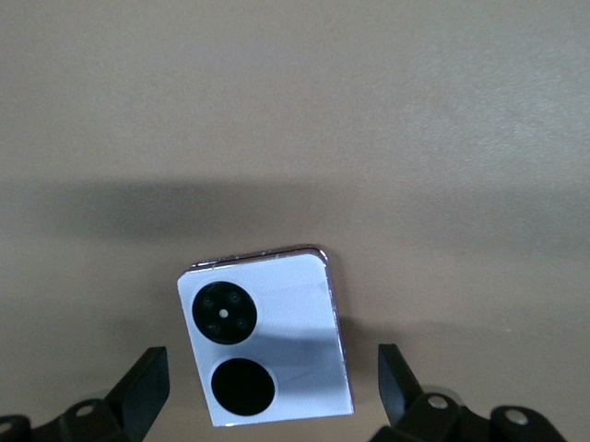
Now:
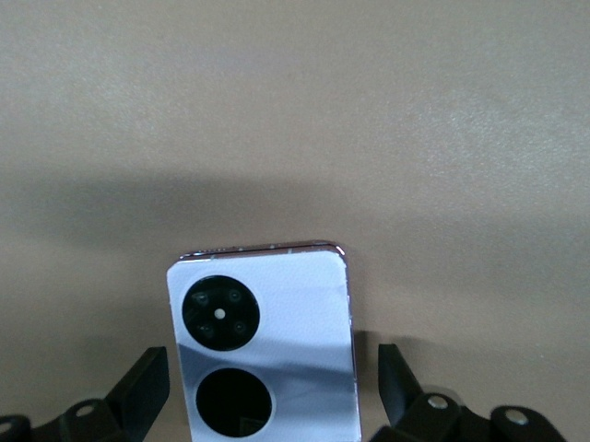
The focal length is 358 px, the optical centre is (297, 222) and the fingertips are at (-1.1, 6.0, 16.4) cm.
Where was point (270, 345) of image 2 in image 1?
[268, 337]
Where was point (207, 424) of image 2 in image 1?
[223, 406]
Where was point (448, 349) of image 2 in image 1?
[425, 330]
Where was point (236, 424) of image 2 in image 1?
[247, 405]
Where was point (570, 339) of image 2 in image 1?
[531, 313]
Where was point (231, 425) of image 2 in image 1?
[243, 406]
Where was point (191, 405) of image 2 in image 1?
[207, 391]
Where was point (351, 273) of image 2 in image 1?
[334, 270]
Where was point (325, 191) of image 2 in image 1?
[316, 192]
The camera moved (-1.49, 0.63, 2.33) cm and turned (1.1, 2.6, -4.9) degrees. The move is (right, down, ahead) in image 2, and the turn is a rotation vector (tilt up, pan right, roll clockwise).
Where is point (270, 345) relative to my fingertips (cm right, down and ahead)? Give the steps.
Match in image 1: (268, 337)
Lens distortion: small
Without the rotation = (268, 337) rotated by (-1.1, -2.6, 4.9) degrees = (241, 342)
Parallax in x = 241 - 270 = -29 px
Pixels from centre = 241 - 297 = -56 px
Depth = (focal length · move right - pixels from centre · move ahead) / parallax = (358 · (-1.49) - (-56) · 2.33) / (-29) = (-533.42 - (-130.48)) / (-29) = -402.94 / (-29) = 13.9 cm
Right of the camera = (x - centre x) · depth / focal length = (270 - 297) · 13.9 / 358 = -1.0 cm
Down from the camera = (y - centre y) · depth / focal length = (345 - 222) · 13.9 / 358 = 4.8 cm
Offset = (right, down, depth) - fingertips = (-1.0, 4.8, 13.9) - (-1.1, 6.0, 16.4) = (0.1, -1.2, -2.5) cm
Would the fingertips close on that exact spot? maybe
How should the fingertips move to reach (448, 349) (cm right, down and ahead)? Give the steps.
Match in image 1: (425, 330)
Lens distortion: small
Without the rotation = (425, 330) rotated by (-1.1, -2.6, 4.9) degrees = (398, 346)
Parallax in x = 398 - 448 = -50 px
Pixels from centre = 398 - 297 = 101 px
Depth = (focal length · move right - pixels from centre · move ahead) / parallax = (358 · (-1.49) - 101 · 2.33) / (-50) = (-533.42 - 235.33) / (-50) = -768.75 / (-50) = 15.4 cm
Right of the camera = (x - centre x) · depth / focal length = (448 - 297) · 15.4 / 358 = 6.5 cm
Down from the camera = (y - centre y) · depth / focal length = (349 - 222) · 15.4 / 358 = 5.5 cm
Offset = (right, down, depth) - fingertips = (6.5, 5.5, 15.4) - (-1.1, 6.0, 16.4) = (7.6, -0.5, -1.0) cm
Would the fingertips close on that exact spot? no
